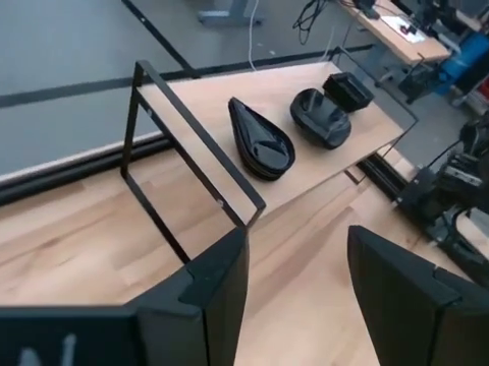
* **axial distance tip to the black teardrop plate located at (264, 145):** 23.6 centimetres.
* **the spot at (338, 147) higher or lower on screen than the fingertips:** Higher.
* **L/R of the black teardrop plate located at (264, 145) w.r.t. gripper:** Left.
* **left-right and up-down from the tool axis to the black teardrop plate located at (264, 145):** 1.7 centimetres left, then 2.1 centimetres down.
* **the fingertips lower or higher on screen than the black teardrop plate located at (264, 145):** Lower.
